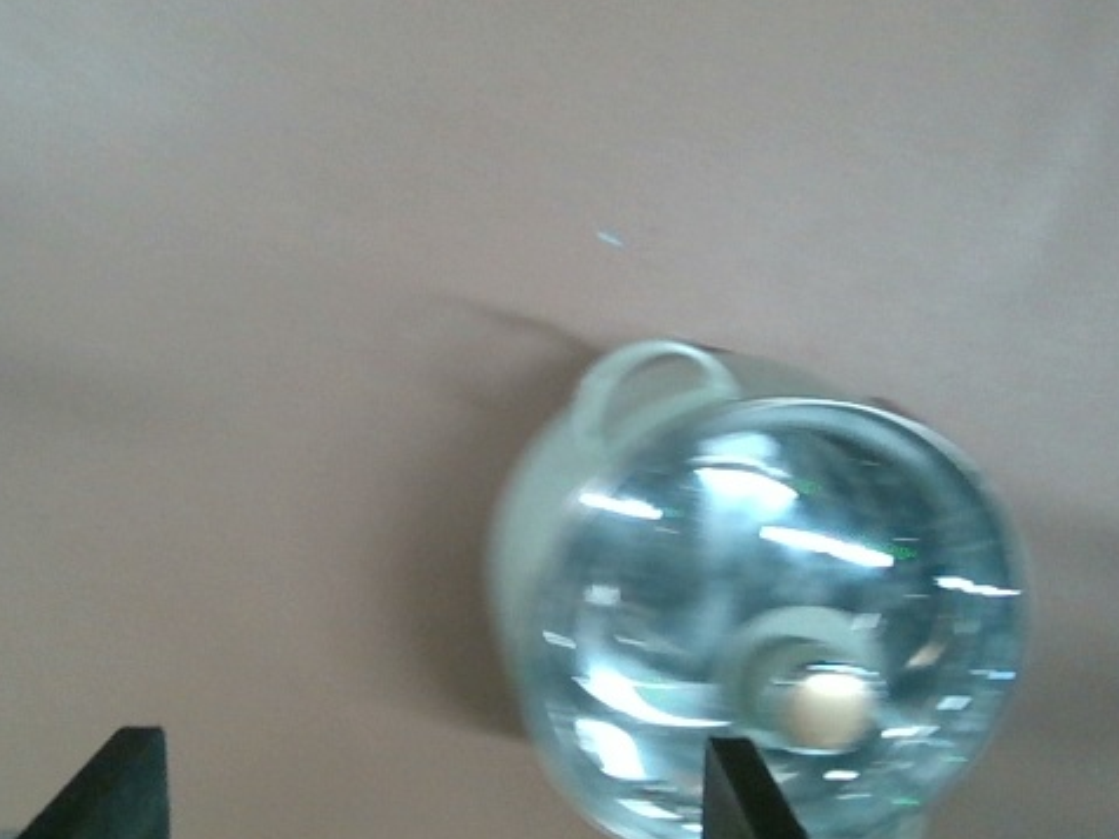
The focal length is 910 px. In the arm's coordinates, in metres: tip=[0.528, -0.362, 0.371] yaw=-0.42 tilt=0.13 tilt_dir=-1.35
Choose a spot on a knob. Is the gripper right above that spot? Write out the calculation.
Knob: pixel (821, 703)
Going straight down, the gripper lands at: (425, 425)
Gap right in the picture ≈ 0.160 m
Gap up in the picture ≈ -0.092 m
Picture right, in the arm's axes = (cos(yaw), sin(yaw)) = (cos(-0.42), sin(-0.42)) = (0.913, -0.408)
Picture up, in the arm's axes = (-sin(yaw), cos(yaw)) = (0.408, 0.913)
Move = gap right × picture right + gap up × picture up = 0.160 × (0.913, -0.408) + (-0.092) × (0.408, 0.913) = (0.109, -0.149) m
Target = tip + move = (0.528, -0.362) + (0.109, -0.149) = (0.637, -0.511) m
Distance to move = √(0.109² + (-0.149)²) = 0.185 m
Lined up (within 0.02 m)? 0.185 ≥ 0.02, so no
